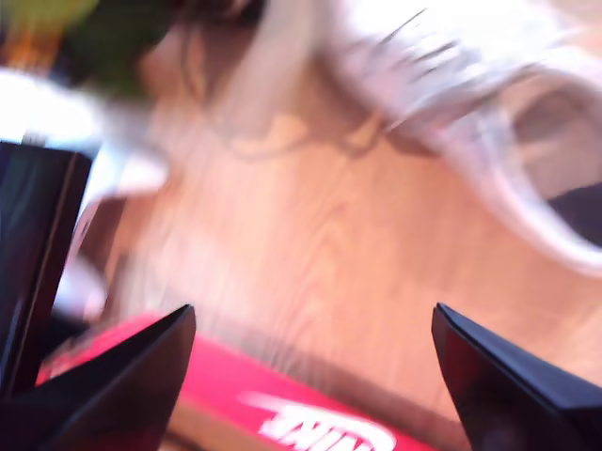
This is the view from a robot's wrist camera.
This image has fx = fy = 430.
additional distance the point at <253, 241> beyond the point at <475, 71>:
13.9 cm
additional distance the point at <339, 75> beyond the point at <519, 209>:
8.4 cm
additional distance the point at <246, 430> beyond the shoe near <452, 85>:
5.6 cm
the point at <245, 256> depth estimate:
36.2 cm
